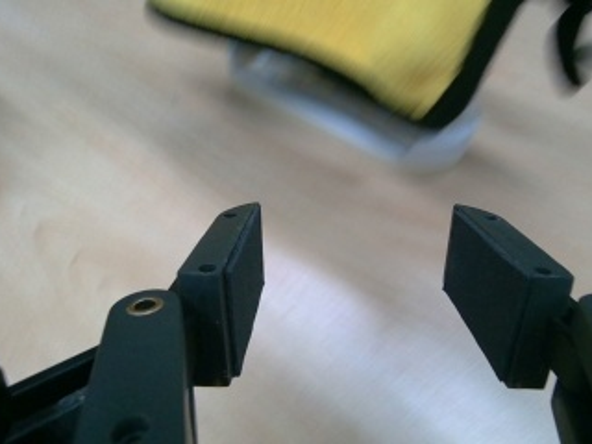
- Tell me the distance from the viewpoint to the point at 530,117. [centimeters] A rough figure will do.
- 25 cm.
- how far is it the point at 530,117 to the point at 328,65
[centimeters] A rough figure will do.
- 15 cm or so.
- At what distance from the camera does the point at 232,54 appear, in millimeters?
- That's 260 mm.
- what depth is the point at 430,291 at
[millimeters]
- It's 174 mm away.
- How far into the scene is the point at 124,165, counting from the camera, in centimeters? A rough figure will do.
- The camera is 23 cm from the point at 124,165.
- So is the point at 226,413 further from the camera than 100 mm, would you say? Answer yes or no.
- Yes.
